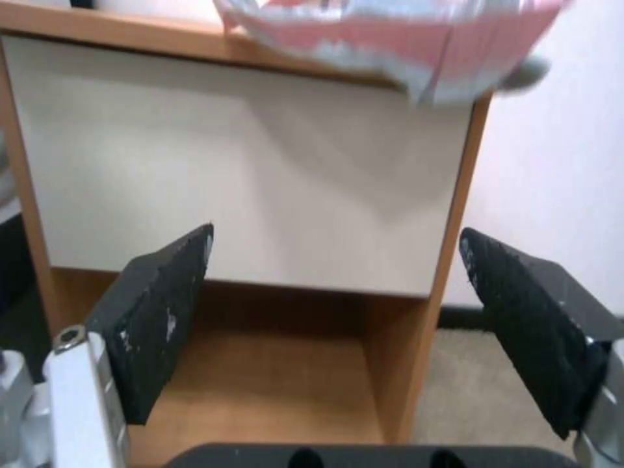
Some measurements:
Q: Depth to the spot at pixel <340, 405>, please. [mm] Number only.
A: 478
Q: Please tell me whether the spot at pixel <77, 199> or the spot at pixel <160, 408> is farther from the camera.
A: spot at pixel <160, 408>
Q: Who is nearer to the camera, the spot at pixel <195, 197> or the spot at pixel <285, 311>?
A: spot at pixel <195, 197>
